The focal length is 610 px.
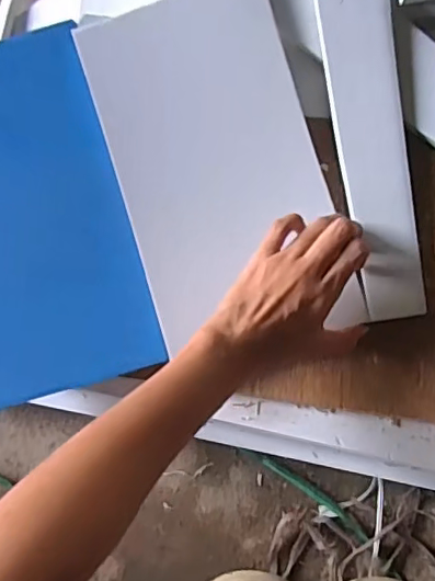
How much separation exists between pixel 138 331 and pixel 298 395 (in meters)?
0.134

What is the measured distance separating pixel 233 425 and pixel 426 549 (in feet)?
0.664

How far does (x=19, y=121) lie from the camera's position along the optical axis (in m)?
0.521

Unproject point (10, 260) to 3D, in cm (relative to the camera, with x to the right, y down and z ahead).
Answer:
(-16.7, -2.2, 50.7)

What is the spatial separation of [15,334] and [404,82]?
0.360 meters

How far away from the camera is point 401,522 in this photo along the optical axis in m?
0.509

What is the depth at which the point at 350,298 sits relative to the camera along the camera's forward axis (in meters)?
0.459

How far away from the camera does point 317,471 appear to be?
1.762 feet

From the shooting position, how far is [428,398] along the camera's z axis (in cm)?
45.4

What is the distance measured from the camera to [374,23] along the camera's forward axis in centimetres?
46.7

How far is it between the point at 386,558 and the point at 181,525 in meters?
0.184

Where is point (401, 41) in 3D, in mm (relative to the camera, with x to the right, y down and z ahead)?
(140, -186, 471)

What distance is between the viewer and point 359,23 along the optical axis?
469 millimetres

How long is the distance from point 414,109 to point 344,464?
28.3 cm

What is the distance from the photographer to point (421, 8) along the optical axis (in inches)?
18.61

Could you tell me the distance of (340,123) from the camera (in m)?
0.476

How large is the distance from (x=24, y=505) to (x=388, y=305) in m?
0.292

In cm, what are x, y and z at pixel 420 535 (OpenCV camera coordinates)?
(17.7, 21.5, 51.1)
